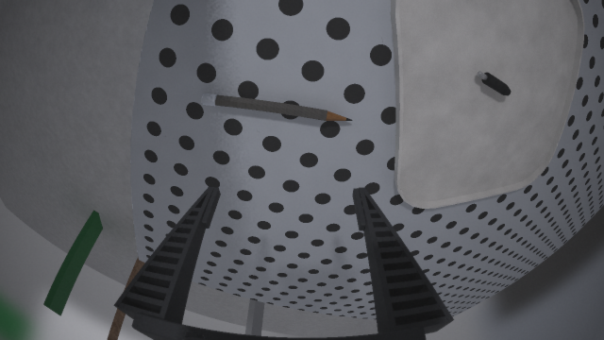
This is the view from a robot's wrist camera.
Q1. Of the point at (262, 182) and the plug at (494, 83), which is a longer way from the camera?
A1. the point at (262, 182)

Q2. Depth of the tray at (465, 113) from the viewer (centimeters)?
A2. roughly 19.9 centimeters

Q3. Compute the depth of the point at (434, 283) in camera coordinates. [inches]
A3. roughly 17.7 inches

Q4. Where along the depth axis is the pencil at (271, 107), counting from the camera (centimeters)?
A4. roughly 19.9 centimeters

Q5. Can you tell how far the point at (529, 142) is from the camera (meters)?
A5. roughly 0.212 meters

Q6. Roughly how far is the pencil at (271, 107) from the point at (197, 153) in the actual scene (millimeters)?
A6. roughly 102 millimeters

